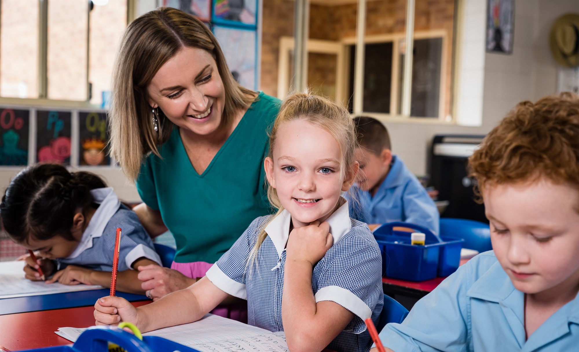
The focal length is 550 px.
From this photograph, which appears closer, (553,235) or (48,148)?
(553,235)

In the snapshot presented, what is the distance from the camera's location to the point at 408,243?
1763 millimetres

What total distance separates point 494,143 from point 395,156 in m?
2.04

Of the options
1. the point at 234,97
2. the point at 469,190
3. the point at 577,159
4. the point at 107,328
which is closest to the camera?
the point at 577,159

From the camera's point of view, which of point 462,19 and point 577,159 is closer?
point 577,159

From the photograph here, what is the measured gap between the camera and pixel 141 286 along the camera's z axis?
1481 millimetres

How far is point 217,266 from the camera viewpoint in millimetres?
1290

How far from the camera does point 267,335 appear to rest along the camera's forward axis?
1.09 m

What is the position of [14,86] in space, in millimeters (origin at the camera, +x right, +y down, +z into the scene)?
(-1557, -505, 3123)

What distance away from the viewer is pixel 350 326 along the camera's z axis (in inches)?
43.4

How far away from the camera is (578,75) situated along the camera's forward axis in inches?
233

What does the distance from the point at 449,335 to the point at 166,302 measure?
1.98 feet

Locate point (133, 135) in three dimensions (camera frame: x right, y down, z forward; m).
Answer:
(-0.44, -0.11, 1.55)

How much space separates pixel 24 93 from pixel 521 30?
4.65m

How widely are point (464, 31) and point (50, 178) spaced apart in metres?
4.63

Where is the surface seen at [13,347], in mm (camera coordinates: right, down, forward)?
(-515, 320, 1026)

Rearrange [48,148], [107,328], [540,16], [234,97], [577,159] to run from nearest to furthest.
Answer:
[577,159] < [107,328] < [234,97] < [48,148] < [540,16]

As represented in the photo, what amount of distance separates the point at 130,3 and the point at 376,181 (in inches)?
77.4

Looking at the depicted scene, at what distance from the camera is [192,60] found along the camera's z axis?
1.43m

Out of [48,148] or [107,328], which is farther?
[48,148]

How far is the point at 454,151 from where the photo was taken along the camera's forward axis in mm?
4730

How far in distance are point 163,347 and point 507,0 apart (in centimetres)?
541

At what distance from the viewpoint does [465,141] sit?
196 inches
